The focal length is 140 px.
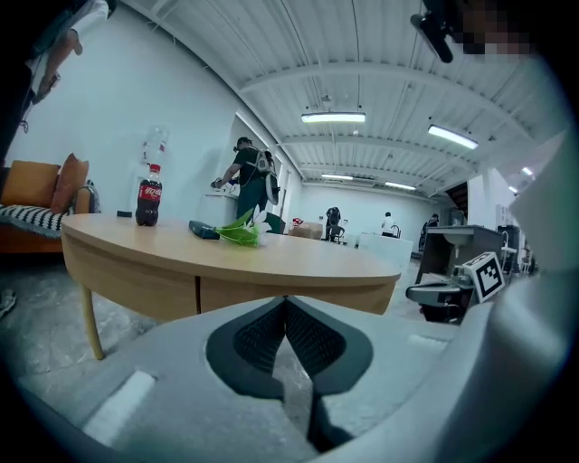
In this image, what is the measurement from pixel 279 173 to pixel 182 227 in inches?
172.90

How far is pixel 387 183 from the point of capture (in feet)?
13.404

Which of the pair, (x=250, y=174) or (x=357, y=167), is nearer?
(x=250, y=174)

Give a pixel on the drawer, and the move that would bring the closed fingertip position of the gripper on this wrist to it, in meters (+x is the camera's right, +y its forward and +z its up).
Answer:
(238, 292), offset (-0.069, 0.050, -0.027)

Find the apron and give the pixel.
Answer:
[136, 281]

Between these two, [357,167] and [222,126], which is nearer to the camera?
[222,126]

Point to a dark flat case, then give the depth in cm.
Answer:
(204,230), 26.7 cm

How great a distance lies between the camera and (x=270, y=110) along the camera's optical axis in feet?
7.959

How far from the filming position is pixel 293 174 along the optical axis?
4907 millimetres

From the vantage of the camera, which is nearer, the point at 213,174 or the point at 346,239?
the point at 213,174

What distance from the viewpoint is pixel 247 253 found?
22.1 cm

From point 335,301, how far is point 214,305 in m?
0.176

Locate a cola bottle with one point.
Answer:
[148,192]

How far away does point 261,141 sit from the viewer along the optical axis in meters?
3.155

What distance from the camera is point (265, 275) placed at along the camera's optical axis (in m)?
0.152

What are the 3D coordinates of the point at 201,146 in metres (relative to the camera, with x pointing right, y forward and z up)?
(-1.250, 1.630, 1.223)

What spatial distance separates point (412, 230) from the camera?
4042 mm

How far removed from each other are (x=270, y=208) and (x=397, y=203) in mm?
4625

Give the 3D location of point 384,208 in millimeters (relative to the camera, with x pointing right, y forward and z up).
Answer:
(3570, 4340, 789)

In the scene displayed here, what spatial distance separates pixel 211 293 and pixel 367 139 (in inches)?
156.48

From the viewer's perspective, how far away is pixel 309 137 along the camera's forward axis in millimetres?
3184
